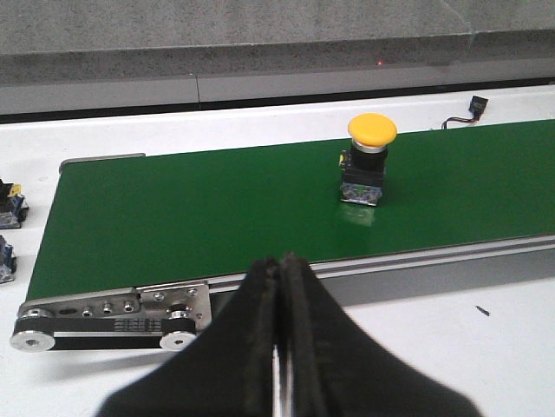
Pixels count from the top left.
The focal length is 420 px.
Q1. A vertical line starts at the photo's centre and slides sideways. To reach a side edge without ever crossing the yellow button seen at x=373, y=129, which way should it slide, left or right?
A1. Left

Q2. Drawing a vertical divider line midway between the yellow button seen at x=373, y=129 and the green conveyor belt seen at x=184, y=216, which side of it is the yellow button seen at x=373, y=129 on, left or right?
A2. Right

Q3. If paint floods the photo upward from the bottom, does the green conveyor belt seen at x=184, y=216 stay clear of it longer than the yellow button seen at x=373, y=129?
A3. No

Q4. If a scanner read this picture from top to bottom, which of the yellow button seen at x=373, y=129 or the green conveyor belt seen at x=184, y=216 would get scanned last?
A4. The green conveyor belt

